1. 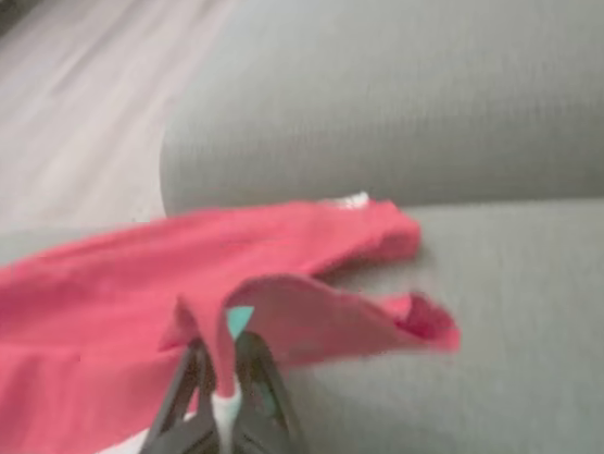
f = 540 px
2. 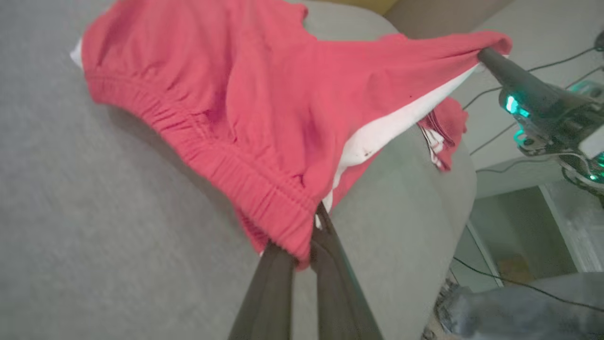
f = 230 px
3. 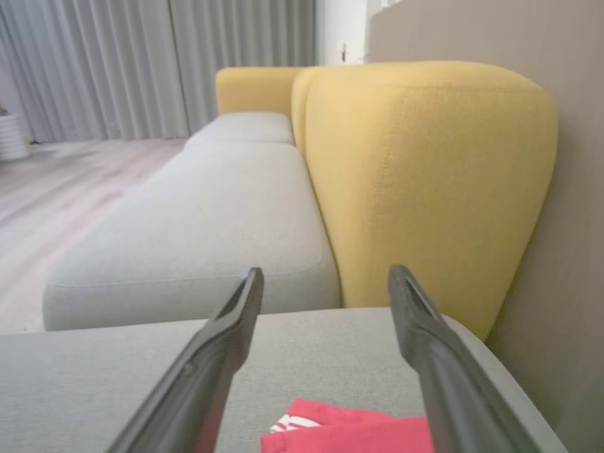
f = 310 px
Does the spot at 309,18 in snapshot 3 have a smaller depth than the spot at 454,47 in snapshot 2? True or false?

False.

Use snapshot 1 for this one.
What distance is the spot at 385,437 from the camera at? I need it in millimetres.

Around 221 millimeters.

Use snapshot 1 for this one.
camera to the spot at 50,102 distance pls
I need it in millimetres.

Around 1725 millimeters.

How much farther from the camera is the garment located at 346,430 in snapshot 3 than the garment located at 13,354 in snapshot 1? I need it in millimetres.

45 millimeters.

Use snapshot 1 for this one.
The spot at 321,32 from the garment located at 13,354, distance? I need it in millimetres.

Around 479 millimeters.

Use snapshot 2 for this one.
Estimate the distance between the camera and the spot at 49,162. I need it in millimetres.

Around 127 millimeters.

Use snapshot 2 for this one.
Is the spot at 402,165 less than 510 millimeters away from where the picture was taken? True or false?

True.

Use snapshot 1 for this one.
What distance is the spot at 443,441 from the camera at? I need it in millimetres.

Around 214 millimeters.

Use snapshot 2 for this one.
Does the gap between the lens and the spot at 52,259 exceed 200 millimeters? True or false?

False.

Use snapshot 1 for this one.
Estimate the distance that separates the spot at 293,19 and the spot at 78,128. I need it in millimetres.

Around 1073 millimeters.

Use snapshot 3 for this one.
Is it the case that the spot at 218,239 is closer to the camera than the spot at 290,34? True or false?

True.

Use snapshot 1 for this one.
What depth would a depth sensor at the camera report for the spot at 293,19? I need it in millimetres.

Around 630 millimeters.

